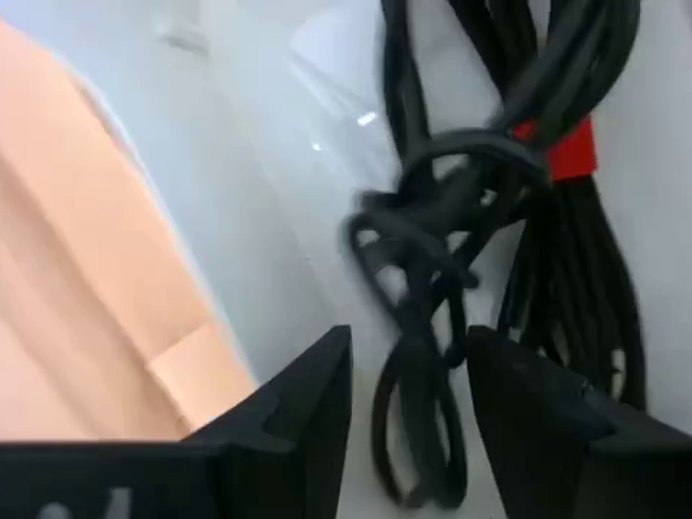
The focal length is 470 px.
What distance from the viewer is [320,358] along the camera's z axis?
3.37 inches

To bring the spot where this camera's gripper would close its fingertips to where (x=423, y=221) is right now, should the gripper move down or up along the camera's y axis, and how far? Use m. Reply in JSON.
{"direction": "up", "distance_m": 0.028}

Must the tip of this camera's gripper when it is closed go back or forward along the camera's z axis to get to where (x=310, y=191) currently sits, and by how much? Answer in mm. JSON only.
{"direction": "forward", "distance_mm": 43}

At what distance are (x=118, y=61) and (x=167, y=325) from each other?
9.2 centimetres

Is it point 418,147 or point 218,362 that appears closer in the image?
point 418,147

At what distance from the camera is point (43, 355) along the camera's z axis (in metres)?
0.19

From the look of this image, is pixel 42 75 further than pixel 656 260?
Yes

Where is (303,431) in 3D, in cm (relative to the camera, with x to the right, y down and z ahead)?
(-0.5, 2.3, 6.1)

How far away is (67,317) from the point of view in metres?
0.18

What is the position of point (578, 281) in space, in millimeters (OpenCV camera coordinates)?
(64, 6, 124)

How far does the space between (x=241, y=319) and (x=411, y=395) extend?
0.243 ft

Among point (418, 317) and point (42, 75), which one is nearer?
point (418, 317)

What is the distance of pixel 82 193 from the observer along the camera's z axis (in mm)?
172

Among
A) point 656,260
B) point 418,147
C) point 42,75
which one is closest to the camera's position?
point 418,147

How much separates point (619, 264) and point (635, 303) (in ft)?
0.04

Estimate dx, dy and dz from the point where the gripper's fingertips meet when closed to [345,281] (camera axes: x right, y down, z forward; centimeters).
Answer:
(-1.6, -1.2, 4.7)

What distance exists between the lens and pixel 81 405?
19.3 centimetres

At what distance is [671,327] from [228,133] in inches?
5.90

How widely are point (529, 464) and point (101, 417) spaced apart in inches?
6.98

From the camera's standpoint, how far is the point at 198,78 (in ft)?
0.50

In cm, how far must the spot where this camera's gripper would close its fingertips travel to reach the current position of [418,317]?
0.6

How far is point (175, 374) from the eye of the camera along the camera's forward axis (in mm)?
179

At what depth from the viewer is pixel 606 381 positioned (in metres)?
0.12

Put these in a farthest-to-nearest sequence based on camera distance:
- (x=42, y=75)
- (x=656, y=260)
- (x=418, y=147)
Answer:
(x=42, y=75) > (x=656, y=260) > (x=418, y=147)

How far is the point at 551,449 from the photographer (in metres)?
0.07

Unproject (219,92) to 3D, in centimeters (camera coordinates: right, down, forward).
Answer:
(-4.0, -5.3, 15.2)

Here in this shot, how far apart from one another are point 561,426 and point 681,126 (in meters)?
0.11
